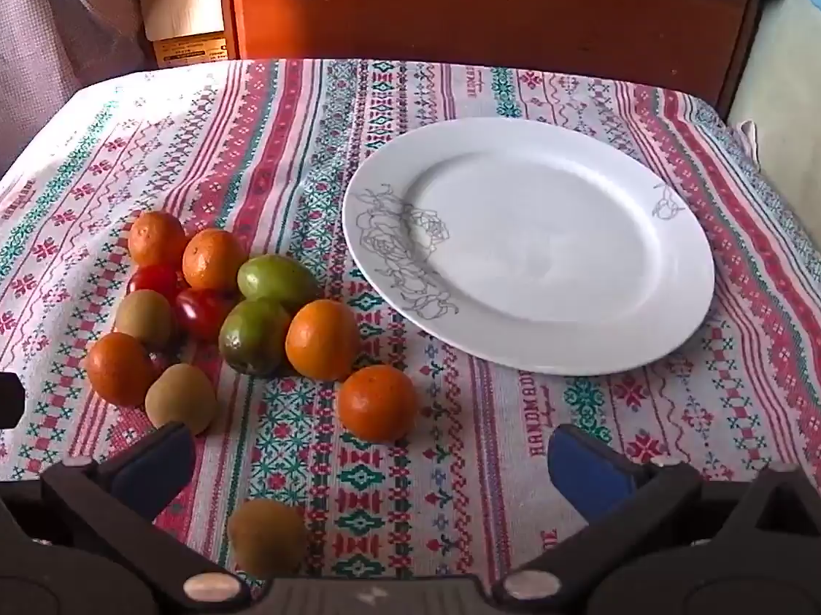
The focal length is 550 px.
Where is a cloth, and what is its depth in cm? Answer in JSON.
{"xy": [255, 150], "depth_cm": 34.5}
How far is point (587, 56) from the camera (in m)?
0.39
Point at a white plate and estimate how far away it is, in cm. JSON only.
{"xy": [526, 242], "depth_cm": 28.0}
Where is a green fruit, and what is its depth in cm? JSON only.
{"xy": [251, 341], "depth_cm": 21.5}
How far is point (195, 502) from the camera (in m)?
0.19
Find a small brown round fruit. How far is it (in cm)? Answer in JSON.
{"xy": [267, 532], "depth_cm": 16.1}
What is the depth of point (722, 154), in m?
0.35
